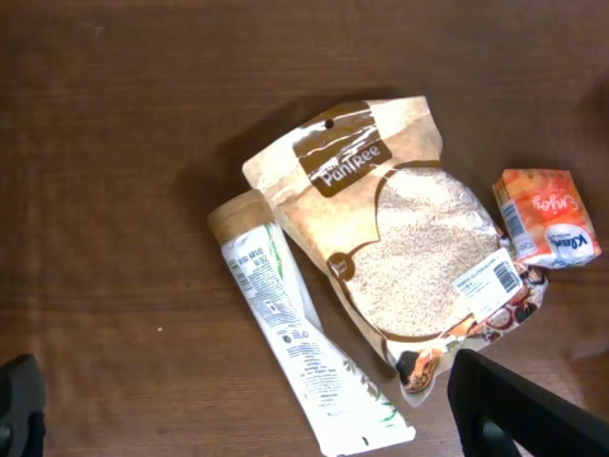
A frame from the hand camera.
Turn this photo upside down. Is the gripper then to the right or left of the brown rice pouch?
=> right
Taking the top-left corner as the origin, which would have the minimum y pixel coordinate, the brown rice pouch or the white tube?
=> the brown rice pouch
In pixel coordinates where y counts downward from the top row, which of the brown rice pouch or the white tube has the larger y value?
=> the white tube
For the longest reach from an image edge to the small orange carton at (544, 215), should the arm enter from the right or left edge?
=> left
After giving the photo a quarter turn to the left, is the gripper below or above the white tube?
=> below
